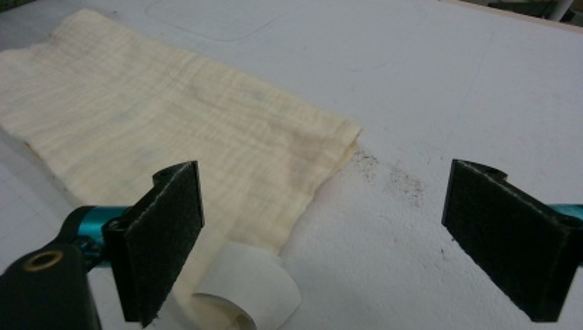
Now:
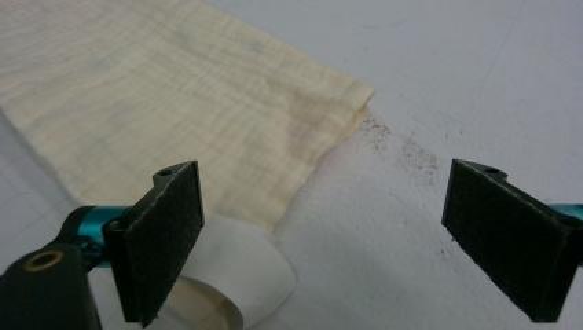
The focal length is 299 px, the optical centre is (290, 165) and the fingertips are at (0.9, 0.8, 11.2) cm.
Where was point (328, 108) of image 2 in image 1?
[322, 145]
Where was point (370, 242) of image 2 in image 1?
[365, 260]
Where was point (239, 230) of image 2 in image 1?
[250, 253]
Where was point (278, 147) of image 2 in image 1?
[280, 181]
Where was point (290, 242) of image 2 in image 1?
[294, 263]
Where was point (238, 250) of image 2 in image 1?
[249, 271]
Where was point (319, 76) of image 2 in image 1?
[313, 118]
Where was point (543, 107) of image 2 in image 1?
[513, 132]
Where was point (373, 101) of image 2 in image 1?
[361, 135]
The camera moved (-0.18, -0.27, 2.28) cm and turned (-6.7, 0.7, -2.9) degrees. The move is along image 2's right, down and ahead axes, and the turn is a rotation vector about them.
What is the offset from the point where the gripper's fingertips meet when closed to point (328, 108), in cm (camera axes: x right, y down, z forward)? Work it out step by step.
In image 1: (322, 145)
Lens distortion: small
With the camera's turn undone = (322, 145) rotated by (6.7, -0.7, 2.9) degrees = (321, 111)
Shift in x = 321 − 328 = -7 px, too small to triangulate
Estimated depth ≈ 17.8 cm
Right of the camera = (x − centre x) × depth ÷ focal length = (328 − 290) × 17.8 ÷ 299 = 2.3 cm
Down from the camera = (y − centre y) × depth ÷ focal length = (108 − 165) × 17.8 ÷ 299 = -3.4 cm
From the fingertips = (right, down, depth) − fingertips = (2.3, -3.4, 17.8) − (0.9, 0.8, 11.2) = (1.4, -4.2, 6.6) cm
Is that point where the fingertips would close? no
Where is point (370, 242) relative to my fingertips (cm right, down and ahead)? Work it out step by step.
In image 1: (365, 260)
Lens distortion: small
With the camera's turn undone = (365, 260) rotated by (6.7, -0.7, 2.9) degrees = (355, 226)
Shift in y = 226 − 242 = -16 px
Pixels from centre = 226 − 165 = 61 px
Depth = (focal length × move down − pixels from centre × move ahead) ÷ shift = (299 × (-0.27) − 61 × 2.28) ÷ (-16) = (-80.73 − 139.08) ÷ (-16) = -219.81 ÷ (-16) = 13.7 cm
Right of the camera = (x − centre x) × depth ÷ focal length = (370 − 290) × 13.7 ÷ 299 = 3.7 cm
Down from the camera = (y − centre y) × depth ÷ focal length = (242 − 165) × 13.7 ÷ 299 = 3.5 cm
From the fingertips = (right, down, depth) − fingertips = (3.7, 3.5, 13.7) − (0.9, 0.8, 11.2) = (2.8, 2.7, 2.5) cm
Is that point where the fingertips would close? no
